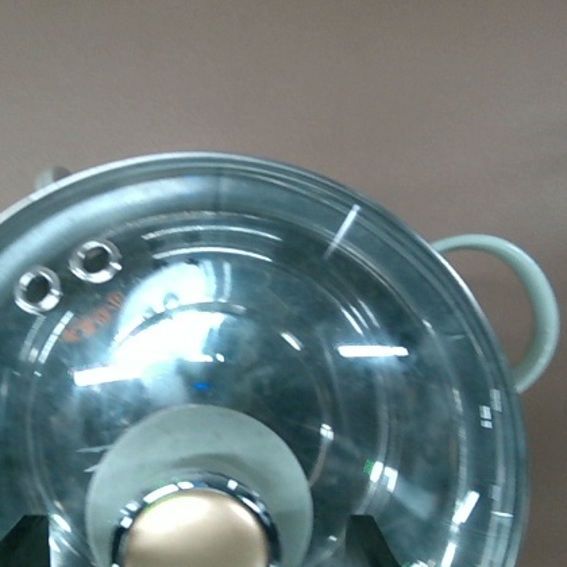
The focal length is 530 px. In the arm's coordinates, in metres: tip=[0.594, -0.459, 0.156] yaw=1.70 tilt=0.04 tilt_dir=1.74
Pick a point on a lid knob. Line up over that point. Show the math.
Lid knob: at (197, 556)
Where the gripper would land: (198, 527)
Error right in the picture ≈ 0.001 m
Error up in the picture ≈ 0.005 m, ignoring height (the point only appears below the landing spot because of the viewpoint)
Picture right, in the arm's axes = (cos(yaw), sin(yaw)) = (cos(1.70), sin(1.70)) = (-0.129, 0.992)
Picture up, in the arm's axes = (-sin(yaw), cos(yaw)) = (-0.992, -0.129)
Move = error right * picture right + error up * picture up = 0.001 * (-0.129, 0.992) + 0.005 * (-0.992, -0.129) = (-0.005, 0.000) m
Target = tip + move = (0.594, -0.459) + (-0.005, 0.000) = (0.589, -0.459) m
Distance to move = sqrt((-0.005)^2 + 0.000^2) = 0.005 m
Lined up to begin with (within 0.02 m)? 0.005 < 0.02, so yes
